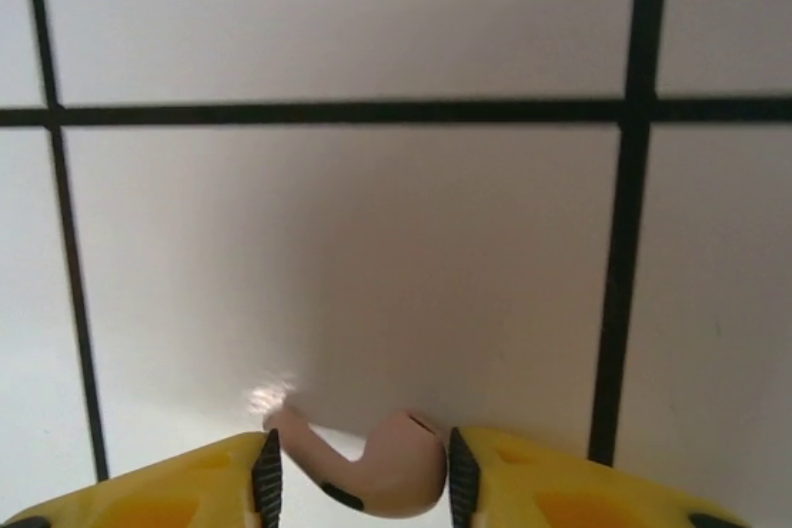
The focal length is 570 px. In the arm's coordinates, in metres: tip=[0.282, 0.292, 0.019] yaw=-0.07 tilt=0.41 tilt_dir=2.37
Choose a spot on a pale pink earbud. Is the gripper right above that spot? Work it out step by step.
Pale pink earbud: pixel (396, 481)
Spot straight below the gripper: (371, 446)
Error right in the image ~ 0.004 m
Error up in the image ~ -0.005 m
Image right, in the arm's axes = (cos(yaw), sin(yaw)) = (cos(-0.07), sin(-0.07)) = (0.998, -0.070)
Image up, in the arm's axes = (-sin(yaw), cos(yaw)) = (0.070, 0.998)
Move = error right * image right + error up * image up = 0.004 * (0.998, -0.070) + (-0.005) * (0.070, 0.998) = (0.004, -0.005) m
New position = tip + move = (0.282, 0.292) + (0.004, -0.005) = (0.286, 0.287) m
Distance to move = sqrt(0.004**2 + (-0.005)**2) = 0.006 m
Lined up (within 0.02 m)? 0.006 < 0.02, so yes
